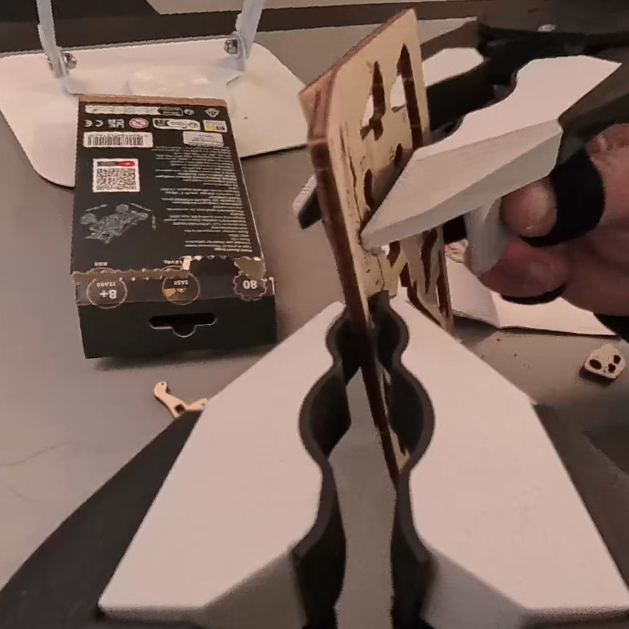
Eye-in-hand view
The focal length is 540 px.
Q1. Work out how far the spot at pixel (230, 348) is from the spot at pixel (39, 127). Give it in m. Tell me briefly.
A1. Approximately 0.222 m.

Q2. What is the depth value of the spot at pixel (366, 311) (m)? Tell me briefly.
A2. 0.124 m or so.

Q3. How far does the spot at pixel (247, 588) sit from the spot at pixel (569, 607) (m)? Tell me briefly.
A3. Just about 0.038 m.

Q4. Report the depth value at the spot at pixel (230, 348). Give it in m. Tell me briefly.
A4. Roughly 0.291 m from the viewpoint.

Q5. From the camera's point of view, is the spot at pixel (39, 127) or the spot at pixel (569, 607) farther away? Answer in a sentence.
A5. I think the spot at pixel (39, 127).

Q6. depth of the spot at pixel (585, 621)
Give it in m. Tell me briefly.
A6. Close to 0.057 m.

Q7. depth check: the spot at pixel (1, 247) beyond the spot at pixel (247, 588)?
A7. yes

